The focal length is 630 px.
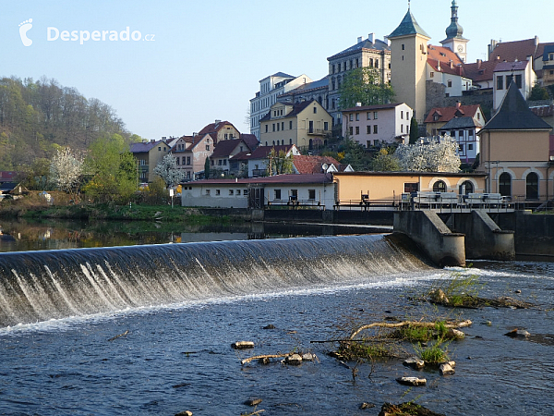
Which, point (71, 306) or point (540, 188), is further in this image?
point (540, 188)

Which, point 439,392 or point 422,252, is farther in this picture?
point 422,252

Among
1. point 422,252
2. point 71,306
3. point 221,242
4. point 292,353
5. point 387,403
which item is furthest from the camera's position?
point 422,252

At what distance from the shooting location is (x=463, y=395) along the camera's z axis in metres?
10.6

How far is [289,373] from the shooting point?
11.5 m

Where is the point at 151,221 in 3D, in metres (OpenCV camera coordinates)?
(-11.40, 1.22, 57.75)

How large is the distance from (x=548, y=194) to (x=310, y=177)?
19225mm

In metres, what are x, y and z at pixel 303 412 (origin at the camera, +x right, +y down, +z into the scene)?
(0.41, 3.16, 9.80)

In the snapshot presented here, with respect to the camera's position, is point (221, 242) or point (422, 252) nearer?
point (221, 242)

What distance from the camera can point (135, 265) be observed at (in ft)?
59.9

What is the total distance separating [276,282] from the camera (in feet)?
68.7

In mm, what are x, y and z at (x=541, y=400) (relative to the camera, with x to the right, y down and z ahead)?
(4372, 3182, 10477)

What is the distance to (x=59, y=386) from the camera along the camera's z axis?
10.6 meters

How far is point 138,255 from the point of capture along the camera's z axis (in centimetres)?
1883

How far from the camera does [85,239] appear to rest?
119ft

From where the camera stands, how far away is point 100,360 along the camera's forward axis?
1205 centimetres

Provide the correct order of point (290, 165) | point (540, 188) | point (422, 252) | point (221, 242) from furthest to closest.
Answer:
point (290, 165), point (540, 188), point (422, 252), point (221, 242)

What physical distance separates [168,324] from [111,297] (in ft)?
7.99

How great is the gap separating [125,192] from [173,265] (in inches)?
1973

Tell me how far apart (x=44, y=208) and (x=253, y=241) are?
4907 cm

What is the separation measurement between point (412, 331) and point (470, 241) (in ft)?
58.2

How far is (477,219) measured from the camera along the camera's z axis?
30.1m

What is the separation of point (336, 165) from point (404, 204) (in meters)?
33.9
